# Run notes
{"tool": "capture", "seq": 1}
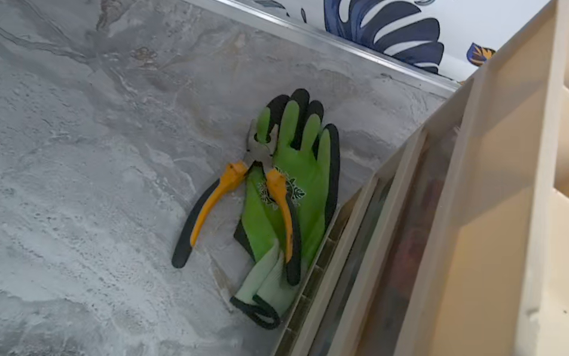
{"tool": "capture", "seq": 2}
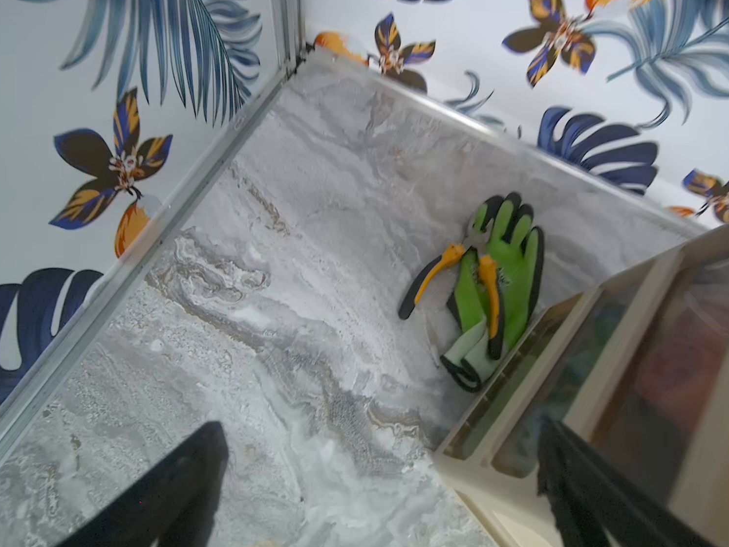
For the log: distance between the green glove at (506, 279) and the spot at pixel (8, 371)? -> 482 millimeters
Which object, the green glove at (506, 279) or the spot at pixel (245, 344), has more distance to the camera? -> The green glove at (506, 279)
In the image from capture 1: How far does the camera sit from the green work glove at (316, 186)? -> 415 millimeters
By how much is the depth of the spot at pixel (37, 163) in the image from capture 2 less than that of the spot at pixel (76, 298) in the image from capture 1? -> 74 millimeters
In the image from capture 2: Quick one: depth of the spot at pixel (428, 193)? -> 417 millimeters
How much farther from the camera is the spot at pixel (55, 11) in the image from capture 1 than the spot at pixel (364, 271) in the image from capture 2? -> 61 millimeters
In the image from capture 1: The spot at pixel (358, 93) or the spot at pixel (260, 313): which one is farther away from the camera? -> The spot at pixel (358, 93)
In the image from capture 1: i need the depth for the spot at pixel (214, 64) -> 457 millimeters
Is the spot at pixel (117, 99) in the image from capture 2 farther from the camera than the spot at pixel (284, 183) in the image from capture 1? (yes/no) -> No
